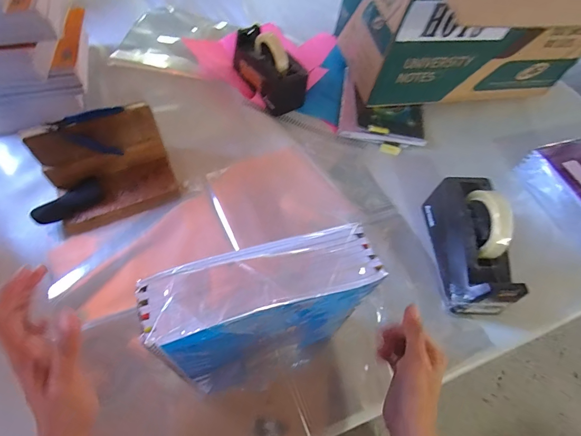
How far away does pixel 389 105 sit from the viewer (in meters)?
0.739

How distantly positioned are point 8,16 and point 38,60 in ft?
0.258

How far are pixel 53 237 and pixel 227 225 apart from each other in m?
0.301

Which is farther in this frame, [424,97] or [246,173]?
[424,97]

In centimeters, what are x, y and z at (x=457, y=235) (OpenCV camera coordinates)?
(25.2, 2.7, 53.9)

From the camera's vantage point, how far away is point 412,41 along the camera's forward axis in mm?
617

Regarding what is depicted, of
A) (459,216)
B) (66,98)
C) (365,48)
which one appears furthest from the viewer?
(365,48)

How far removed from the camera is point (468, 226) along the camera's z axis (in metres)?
0.534

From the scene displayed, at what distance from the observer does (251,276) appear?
0.287 m

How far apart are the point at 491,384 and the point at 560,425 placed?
10.57 inches

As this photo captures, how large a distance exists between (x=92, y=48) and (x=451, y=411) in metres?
1.616

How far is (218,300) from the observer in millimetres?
275

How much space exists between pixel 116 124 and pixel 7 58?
217mm

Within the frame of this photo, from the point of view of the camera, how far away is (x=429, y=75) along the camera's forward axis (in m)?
0.686

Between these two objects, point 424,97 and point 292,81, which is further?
point 424,97

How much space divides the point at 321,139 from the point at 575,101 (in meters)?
0.540

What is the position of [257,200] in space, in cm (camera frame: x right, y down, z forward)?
(-6.3, -3.3, 62.1)

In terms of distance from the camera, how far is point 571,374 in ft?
4.274

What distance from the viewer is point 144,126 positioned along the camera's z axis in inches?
22.63

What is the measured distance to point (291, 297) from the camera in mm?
284

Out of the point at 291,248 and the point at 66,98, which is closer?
the point at 291,248

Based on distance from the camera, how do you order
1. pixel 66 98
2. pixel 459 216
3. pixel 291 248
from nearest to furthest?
pixel 291 248 → pixel 459 216 → pixel 66 98

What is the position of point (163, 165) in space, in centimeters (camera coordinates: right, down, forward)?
(-24.1, -9.9, 61.1)
